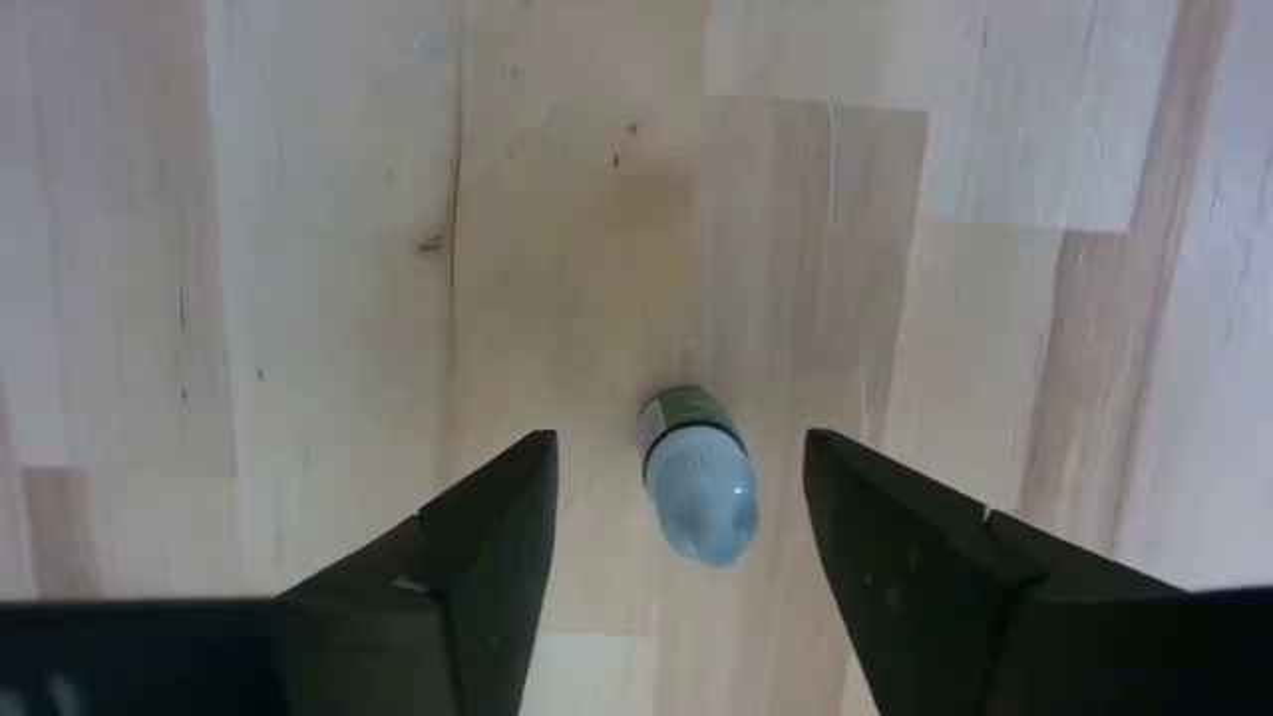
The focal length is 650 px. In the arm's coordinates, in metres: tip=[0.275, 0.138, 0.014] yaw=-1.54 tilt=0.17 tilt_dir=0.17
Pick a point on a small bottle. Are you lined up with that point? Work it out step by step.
Small bottle: at (701, 474)
Where the gripper would land: (695, 463)
Gap right in the image ≈ 0.000 m
Gap up in the image ≈ 0.002 m
Image right, in the arm's axes = (cos(yaw), sin(yaw)) = (cos(-1.54), sin(-1.54)) = (0.031, -1.000)
Image up, in the arm's axes = (-sin(yaw), cos(yaw)) = (1.000, 0.031)
Move = gap right · image right + gap up · image up = 0.000 · (0.031, -1.000) + 0.002 · (1.000, 0.031) = (0.002, 0.000) m
Target = tip + move = (0.275, 0.138) + (0.002, 0.000) = (0.277, 0.138) m
Length of the move = √(0.002² + 0.000²) = 0.002 m
Lined up (within 0.02 m)? 0.002 < 0.02, so yes
